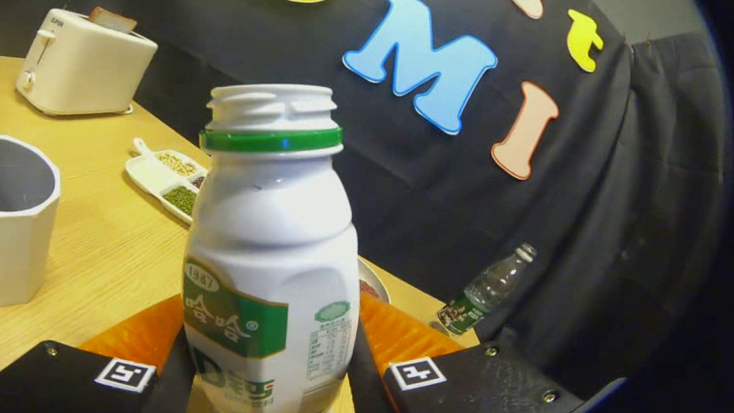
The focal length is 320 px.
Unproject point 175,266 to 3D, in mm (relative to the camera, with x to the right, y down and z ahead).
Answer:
(-196, 80, 287)

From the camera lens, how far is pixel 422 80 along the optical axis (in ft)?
2.426

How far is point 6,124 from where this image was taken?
0.688ft

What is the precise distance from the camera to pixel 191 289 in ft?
0.270

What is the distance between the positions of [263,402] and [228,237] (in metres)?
0.077

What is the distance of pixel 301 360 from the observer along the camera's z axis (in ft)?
0.294

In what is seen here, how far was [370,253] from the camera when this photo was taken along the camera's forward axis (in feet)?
2.801

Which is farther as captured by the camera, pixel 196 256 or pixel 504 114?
pixel 504 114

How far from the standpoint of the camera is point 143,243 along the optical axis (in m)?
0.279

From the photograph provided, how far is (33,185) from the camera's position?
0.412 ft

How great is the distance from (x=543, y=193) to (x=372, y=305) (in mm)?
914

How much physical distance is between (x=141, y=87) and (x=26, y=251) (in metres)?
0.808

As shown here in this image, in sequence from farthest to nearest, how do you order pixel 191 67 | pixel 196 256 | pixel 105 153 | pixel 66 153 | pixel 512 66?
pixel 512 66
pixel 191 67
pixel 105 153
pixel 66 153
pixel 196 256

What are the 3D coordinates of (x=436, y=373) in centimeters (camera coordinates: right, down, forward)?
(2.4, 5.6, 8.0)

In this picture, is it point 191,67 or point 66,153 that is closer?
point 66,153

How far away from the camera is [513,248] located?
889mm

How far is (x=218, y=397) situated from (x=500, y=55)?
964mm
